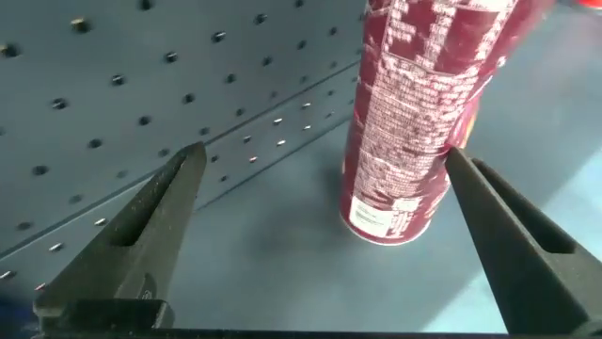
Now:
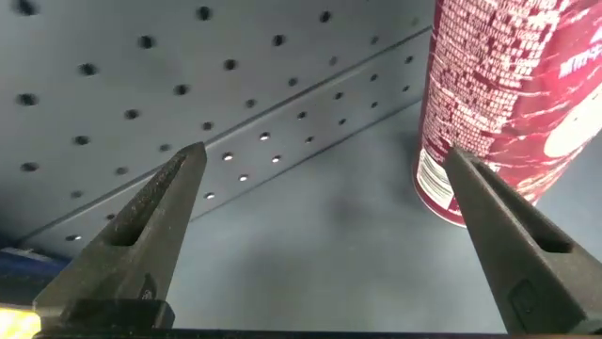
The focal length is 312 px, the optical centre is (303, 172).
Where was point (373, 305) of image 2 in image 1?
[320, 296]
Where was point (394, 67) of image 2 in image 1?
[319, 99]
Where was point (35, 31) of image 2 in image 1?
[15, 69]
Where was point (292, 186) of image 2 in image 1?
[238, 204]
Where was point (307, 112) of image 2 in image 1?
[251, 137]
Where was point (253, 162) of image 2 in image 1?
[203, 184]
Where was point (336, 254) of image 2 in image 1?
[284, 259]
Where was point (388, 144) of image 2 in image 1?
[318, 162]
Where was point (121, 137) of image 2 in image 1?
[82, 165]
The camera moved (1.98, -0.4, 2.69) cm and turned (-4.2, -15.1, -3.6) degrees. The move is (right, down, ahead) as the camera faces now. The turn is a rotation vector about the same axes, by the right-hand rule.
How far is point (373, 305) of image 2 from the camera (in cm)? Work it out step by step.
Match in image 1: (320, 296)
Lens distortion: small
With the camera's turn undone = (320, 296) rotated by (4.2, 15.1, 3.6) degrees = (397, 279)
Shift in y = 279 - 305 = -26 px
Pixels from centre = 279 - 172 = 107 px
Depth = (focal length × move down - pixels from centre × move ahead) / shift = (312 × (-0.4) - 107 × 2.69) / (-26) = (-124.8 - 287.83) / (-26) = -412.63 / (-26) = 15.9 cm
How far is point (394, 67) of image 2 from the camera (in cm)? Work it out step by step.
Match in image 1: (319, 99)
Lens distortion: small
With the camera's turn undone = (319, 99) rotated by (4.2, 15.1, 3.6) degrees = (412, 74)
Shift in x = 412 - 394 = 18 px
Pixels from centre = 412 - 303 = 109 px
Depth = (focal length × move right - pixels from centre × move ahead) / shift = (312 × 1.98 - 109 × 2.69) / 18 = (617.76 - 293.21) / 18 = 324.55 / 18 = 18.0 cm
